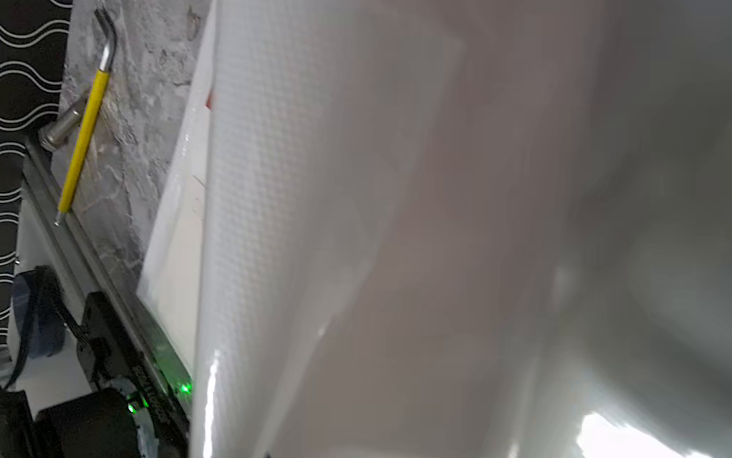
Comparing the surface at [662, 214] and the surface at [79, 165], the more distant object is the surface at [79, 165].
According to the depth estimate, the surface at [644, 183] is 135 mm from the camera.
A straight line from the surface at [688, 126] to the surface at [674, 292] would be 34 mm long.
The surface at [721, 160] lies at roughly 130 mm from the camera.
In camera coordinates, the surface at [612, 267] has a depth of 140 mm.
